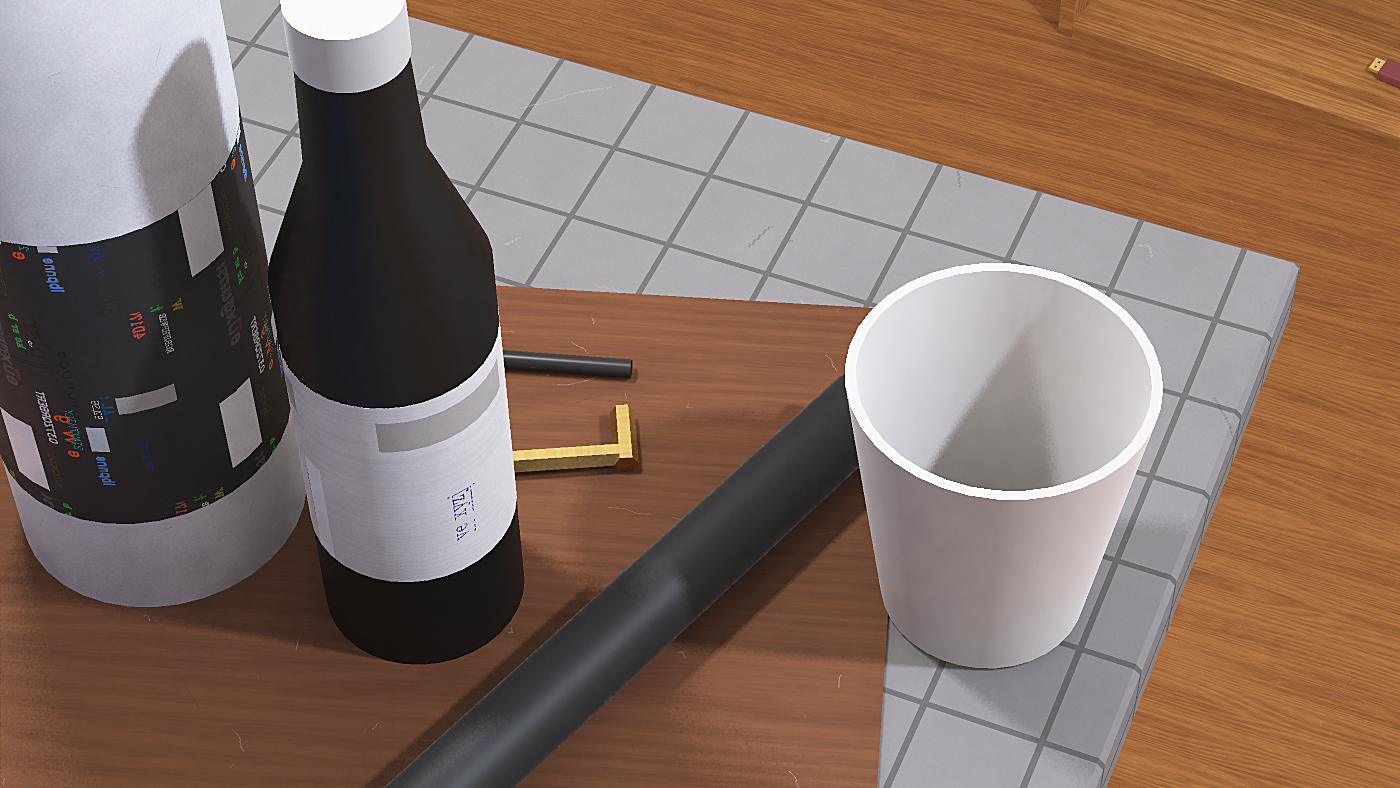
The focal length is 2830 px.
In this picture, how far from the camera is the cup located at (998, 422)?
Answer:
84.4 cm
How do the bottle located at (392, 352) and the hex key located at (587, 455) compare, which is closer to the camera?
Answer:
The bottle
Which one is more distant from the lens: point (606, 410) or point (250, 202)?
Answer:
Point (606, 410)
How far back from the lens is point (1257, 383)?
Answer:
91.9 cm
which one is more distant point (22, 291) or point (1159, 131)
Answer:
Point (1159, 131)
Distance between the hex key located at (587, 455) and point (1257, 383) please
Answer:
22.1 cm
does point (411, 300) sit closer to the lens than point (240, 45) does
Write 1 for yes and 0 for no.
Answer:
1
